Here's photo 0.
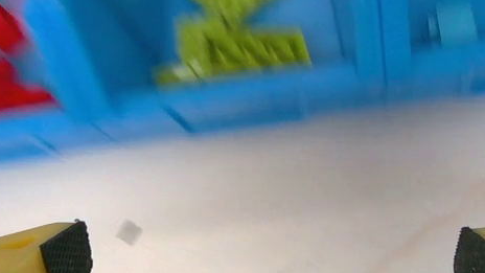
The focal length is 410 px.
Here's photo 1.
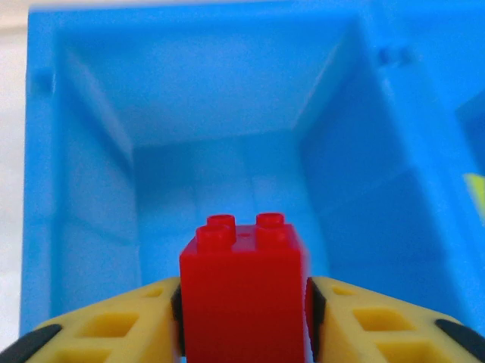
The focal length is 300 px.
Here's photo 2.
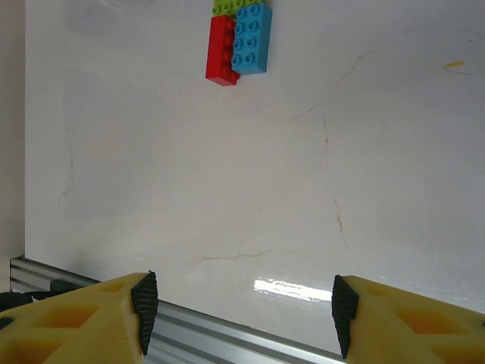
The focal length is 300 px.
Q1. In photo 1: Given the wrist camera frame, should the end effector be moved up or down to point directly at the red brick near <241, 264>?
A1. Up

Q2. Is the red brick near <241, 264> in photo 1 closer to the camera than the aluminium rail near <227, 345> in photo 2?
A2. Yes

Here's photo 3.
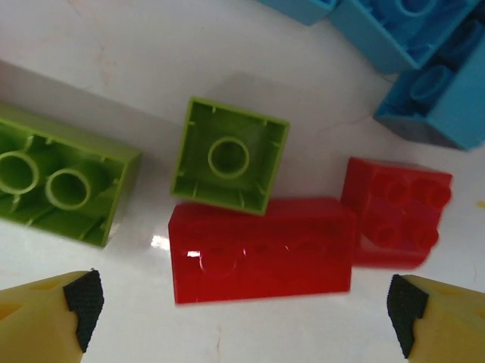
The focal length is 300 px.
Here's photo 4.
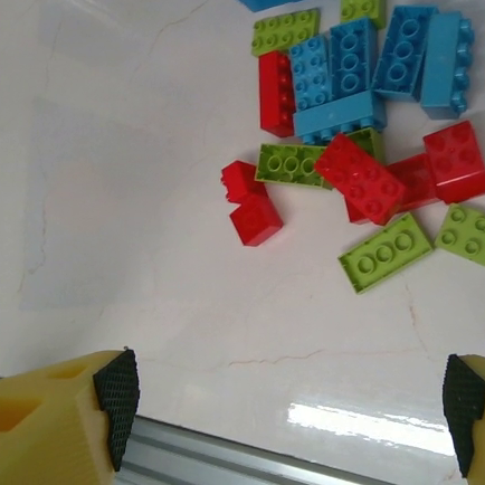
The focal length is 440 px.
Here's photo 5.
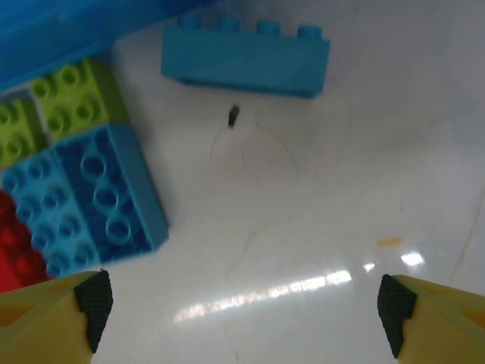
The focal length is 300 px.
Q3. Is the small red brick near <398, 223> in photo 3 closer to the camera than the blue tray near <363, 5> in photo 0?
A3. Yes

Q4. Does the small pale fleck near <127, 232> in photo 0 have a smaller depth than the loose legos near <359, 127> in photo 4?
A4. Yes

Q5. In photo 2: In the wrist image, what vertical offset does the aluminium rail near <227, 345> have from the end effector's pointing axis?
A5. Down by 24.4 cm

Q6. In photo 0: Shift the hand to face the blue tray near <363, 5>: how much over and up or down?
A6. Right by 4.0 cm, up by 2.8 cm

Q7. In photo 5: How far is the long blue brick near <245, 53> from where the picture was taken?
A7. 11.2 cm

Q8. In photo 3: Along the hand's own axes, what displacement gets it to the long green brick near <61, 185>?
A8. Left by 5.9 cm, up by 2.8 cm, forward by 1.5 cm

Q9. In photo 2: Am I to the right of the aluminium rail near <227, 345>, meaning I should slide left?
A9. Yes

